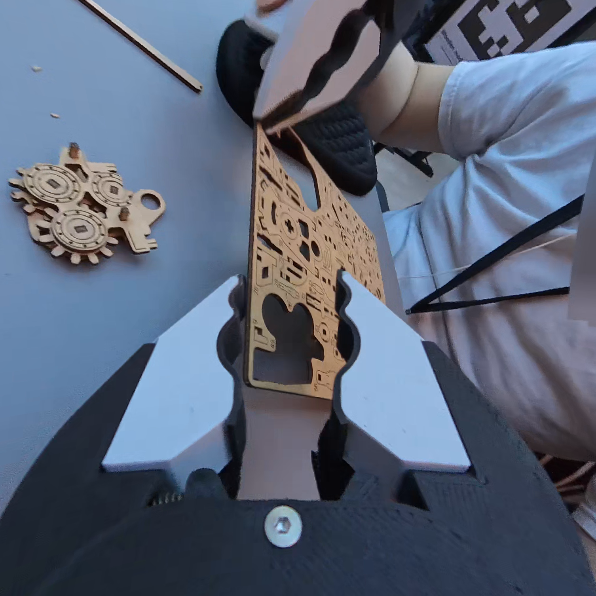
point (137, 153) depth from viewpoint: 181 millimeters
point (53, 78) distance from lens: 165 millimeters
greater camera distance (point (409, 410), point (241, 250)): point (241, 250)
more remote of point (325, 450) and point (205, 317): point (325, 450)
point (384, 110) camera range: 419 millimeters
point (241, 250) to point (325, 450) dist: 134 millimeters
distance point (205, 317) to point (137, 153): 133 millimeters
